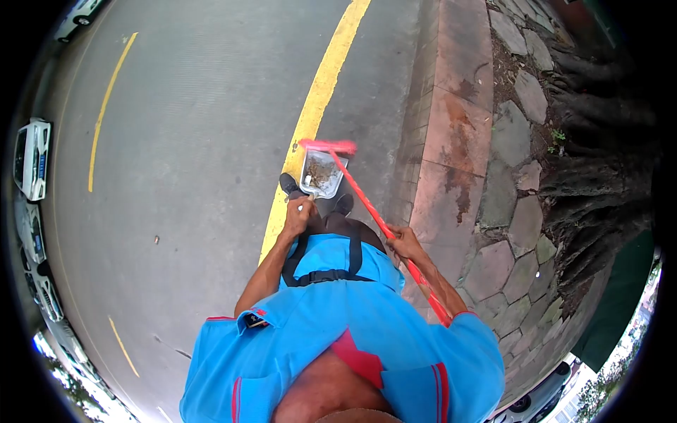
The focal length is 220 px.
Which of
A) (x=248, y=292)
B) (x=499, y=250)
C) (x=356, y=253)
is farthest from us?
(x=499, y=250)

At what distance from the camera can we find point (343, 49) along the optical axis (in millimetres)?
1203

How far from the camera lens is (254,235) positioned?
1.407 m

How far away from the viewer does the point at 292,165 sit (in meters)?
1.340

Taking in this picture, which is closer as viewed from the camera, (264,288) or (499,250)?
(264,288)

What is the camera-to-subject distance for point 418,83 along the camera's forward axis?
1082 millimetres

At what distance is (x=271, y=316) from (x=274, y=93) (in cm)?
137.2

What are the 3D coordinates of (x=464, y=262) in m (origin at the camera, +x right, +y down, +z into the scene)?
(0.717, 0.316, 1.050)

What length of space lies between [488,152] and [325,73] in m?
1.106

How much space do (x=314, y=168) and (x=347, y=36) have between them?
996 millimetres

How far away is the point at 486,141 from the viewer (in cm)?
93.5

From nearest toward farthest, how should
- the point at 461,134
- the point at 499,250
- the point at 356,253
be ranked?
the point at 356,253
the point at 461,134
the point at 499,250

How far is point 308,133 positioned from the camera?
4.231ft

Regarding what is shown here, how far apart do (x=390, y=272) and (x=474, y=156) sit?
0.836m

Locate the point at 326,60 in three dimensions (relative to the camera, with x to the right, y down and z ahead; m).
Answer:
(-0.075, -0.986, 1.216)

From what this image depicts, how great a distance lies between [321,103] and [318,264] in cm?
111.2

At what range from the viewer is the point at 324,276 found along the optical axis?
1.436 feet

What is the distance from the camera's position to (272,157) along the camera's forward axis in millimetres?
1306

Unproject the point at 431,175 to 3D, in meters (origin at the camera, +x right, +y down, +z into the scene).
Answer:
(0.450, -0.149, 0.959)

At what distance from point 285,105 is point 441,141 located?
0.956 meters

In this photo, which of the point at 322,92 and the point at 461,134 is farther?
the point at 322,92

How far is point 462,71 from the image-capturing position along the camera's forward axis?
33.59 inches
